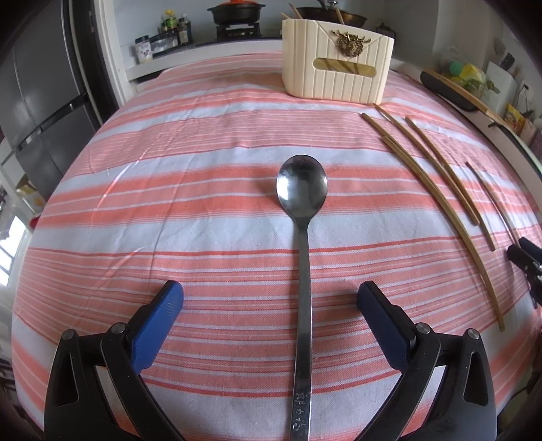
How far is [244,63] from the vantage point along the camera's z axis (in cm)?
42.1

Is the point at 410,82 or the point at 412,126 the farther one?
the point at 410,82

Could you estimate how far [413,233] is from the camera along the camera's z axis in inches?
5.07

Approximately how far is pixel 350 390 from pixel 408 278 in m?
0.078

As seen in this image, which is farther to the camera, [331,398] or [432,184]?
[432,184]

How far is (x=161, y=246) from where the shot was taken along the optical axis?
0.126 m

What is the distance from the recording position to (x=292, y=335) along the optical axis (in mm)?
95

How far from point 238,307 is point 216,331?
18 mm

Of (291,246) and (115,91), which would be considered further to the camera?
(115,91)

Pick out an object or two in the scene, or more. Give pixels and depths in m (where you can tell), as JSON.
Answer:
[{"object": "fridge", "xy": [41, 94]}, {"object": "steel spoon", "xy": [303, 237], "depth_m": 0.129}, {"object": "cream utensil holder", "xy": [337, 73], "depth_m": 0.229}]

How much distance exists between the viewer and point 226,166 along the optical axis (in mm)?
172

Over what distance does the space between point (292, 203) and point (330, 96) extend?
22.7cm

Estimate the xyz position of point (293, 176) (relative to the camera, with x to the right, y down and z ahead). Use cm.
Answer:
(1.6, -3.2, 14.0)

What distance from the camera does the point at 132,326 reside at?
2.52 inches

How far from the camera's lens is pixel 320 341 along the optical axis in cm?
9.3

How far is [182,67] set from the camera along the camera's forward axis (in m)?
0.477

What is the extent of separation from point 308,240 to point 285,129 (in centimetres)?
13.6

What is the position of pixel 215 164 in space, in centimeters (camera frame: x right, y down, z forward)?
(-4.7, -5.3, 17.4)
